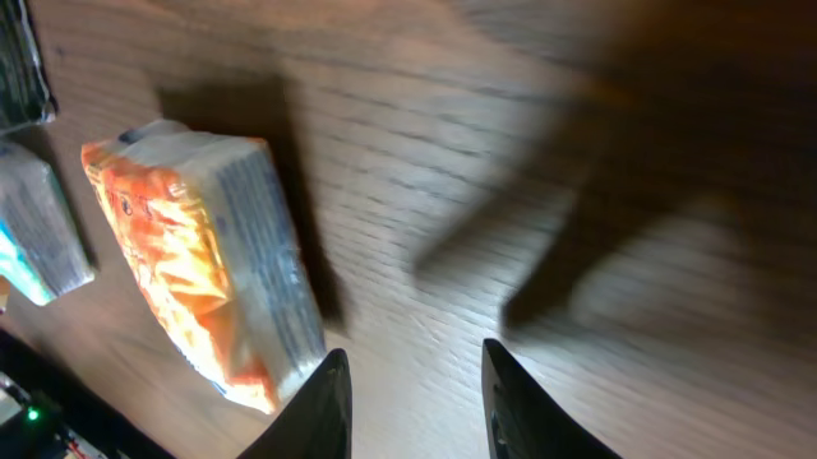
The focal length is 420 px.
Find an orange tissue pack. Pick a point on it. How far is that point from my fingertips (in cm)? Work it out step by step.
Where the fingertips would meet: at (403, 379), depth ≈ 9.5 cm
Orange tissue pack: at (185, 185), depth ≈ 8.6 cm
Ahead = object depth - fingertip depth = 8.6 - 9.5 = -0.9 cm
Right of the fingertips ≈ -4.5 cm
Down from the fingertips ≈ -4.4 cm
Distance = sqrt(ahead^2 + right^2 + down^2) = sqrt((-0.9)^2 + (-4.5)^2 + (-4.4)^2) = 6.4 cm
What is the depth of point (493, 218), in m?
0.084
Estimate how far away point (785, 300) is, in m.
0.066
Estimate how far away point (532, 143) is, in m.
0.073
